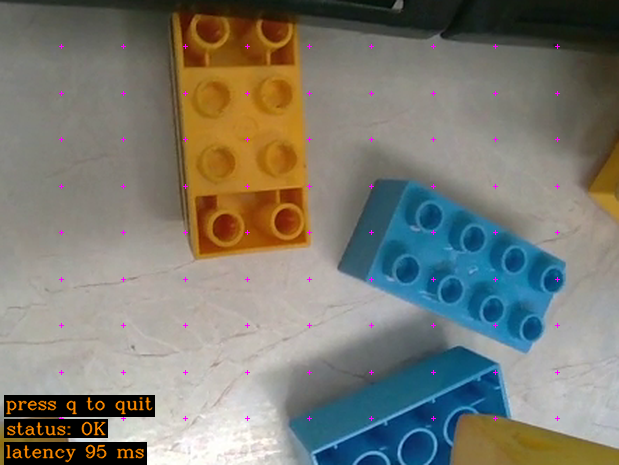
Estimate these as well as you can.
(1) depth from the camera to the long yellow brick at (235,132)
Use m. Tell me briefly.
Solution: Depth: 0.139 metres.
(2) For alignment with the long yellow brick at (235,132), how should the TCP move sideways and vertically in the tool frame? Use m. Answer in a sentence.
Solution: That's 0.005 metres to the left and 0.036 metres up.
